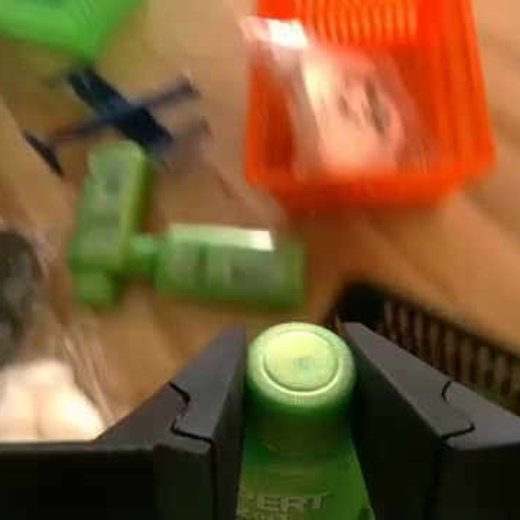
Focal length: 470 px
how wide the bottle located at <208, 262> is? 4.0cm
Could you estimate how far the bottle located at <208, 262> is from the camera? 24.3cm
